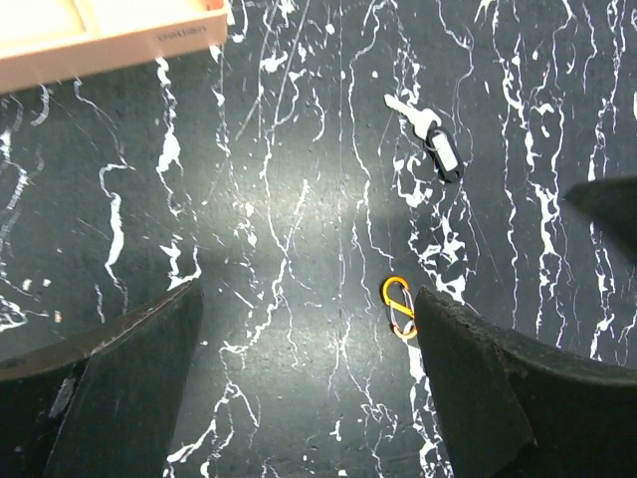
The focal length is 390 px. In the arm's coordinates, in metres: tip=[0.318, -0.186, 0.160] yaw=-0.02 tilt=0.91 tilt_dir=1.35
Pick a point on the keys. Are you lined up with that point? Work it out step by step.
Keys: pixel (430, 139)
Spot straight below the gripper: (261, 270)
Offset right in the image ≈ 0.135 m
Offset up in the image ≈ 0.104 m
Image right, in the arm's axes = (cos(yaw), sin(yaw)) = (cos(-0.02), sin(-0.02)) = (1.000, -0.020)
Image up, in the arm's axes = (-sin(yaw), cos(yaw)) = (0.020, 1.000)
Move = offset right · image right + offset up · image up = 0.135 · (1.000, -0.020) + 0.104 · (0.020, 1.000) = (0.137, 0.101) m
New position = tip + move = (0.318, -0.186) + (0.137, 0.101) = (0.455, -0.085) m
Distance to move = √(0.137² + 0.101²) = 0.170 m
Lined up (within 0.02 m)? 0.170 ≥ 0.02, so no
